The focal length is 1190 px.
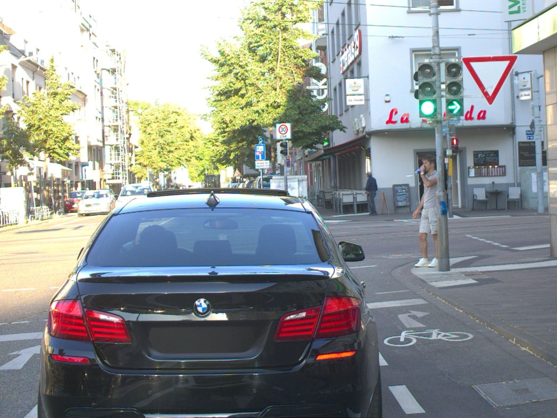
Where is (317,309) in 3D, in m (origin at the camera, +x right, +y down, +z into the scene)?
(0.19, 0.49, 5.80)

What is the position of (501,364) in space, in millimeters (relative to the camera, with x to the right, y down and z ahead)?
(1767, 1220, 9445)

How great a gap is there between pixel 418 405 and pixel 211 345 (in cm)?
275

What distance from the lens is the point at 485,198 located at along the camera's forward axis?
153ft

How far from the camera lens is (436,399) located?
819 centimetres

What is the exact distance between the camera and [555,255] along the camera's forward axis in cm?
2006

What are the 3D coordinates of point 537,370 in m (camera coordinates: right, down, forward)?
(1.97, 1.22, 9.07)

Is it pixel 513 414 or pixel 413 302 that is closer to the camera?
pixel 513 414

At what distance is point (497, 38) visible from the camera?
46.7 metres

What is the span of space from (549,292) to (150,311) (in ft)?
30.1

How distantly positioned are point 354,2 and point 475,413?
49.8 meters

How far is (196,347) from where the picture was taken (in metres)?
5.82

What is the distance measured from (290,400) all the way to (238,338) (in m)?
0.39

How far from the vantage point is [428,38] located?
46.7 m

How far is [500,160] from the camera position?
153ft

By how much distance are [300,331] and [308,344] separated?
81 millimetres

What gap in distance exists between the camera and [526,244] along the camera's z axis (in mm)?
23645

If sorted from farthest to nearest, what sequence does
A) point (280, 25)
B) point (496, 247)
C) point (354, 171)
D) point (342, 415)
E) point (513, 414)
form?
point (354, 171), point (280, 25), point (496, 247), point (513, 414), point (342, 415)

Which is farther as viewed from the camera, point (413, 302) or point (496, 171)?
point (496, 171)

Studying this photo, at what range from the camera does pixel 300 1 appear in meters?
49.6

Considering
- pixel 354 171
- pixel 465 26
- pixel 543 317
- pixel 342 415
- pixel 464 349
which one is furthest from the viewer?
pixel 354 171

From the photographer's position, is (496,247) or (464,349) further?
(496,247)

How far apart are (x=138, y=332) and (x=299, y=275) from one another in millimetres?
821
